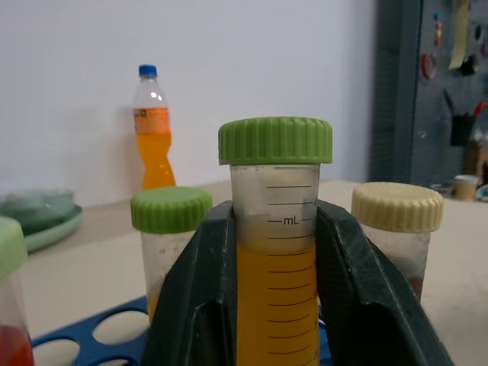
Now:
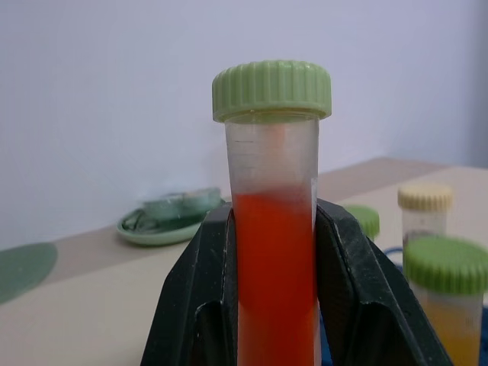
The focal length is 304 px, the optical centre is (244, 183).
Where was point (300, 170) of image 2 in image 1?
moved
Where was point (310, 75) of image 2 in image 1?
moved
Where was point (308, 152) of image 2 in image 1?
moved
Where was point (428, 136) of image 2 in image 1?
hidden
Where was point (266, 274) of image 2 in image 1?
moved
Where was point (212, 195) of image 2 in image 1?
[57, 200]
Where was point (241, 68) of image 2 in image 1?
moved
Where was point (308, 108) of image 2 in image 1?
moved
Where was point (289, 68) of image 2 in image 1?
moved
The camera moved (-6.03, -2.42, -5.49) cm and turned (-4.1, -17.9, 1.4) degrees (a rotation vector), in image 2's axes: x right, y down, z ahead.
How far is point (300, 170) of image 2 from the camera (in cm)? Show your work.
Same point in image 1: it moved, so can't triangulate
Depth by eye: about 7.9 cm
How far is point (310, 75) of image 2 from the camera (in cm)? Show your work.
Same point in image 1: it moved, so can't triangulate
Depth by eye: about 7.3 cm
